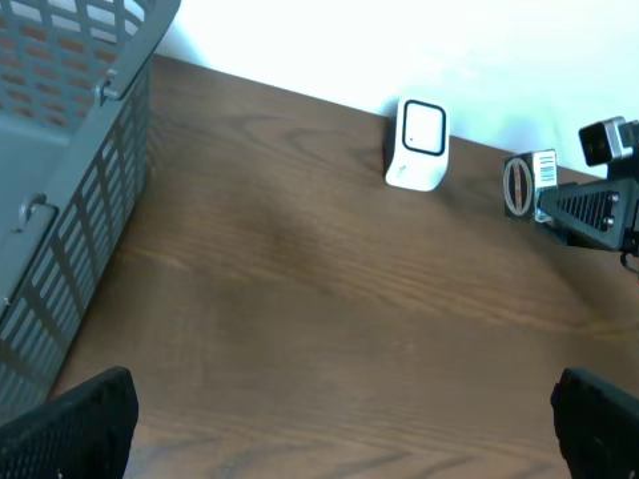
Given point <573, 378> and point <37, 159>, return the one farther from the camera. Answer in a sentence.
I'd go with point <37, 159>.
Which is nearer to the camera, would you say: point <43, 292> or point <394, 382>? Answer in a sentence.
I'd say point <43, 292>.
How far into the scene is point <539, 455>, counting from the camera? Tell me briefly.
52.8 cm.
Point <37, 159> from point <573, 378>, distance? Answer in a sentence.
It's about 61.0 cm.
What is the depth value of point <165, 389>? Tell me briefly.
46.6 cm from the camera.
